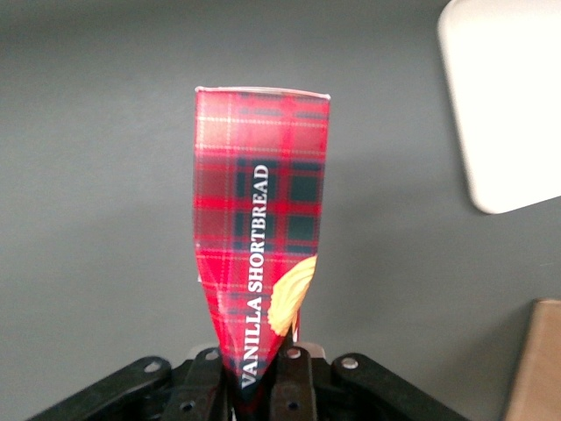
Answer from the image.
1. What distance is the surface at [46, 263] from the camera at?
43.2 cm.
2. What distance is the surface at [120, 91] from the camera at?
40.1 cm.
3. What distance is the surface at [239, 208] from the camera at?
10.0 cm.
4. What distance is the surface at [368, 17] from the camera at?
39.7 cm.
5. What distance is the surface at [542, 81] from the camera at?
41.4 cm.
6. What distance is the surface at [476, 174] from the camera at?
43.1 cm.
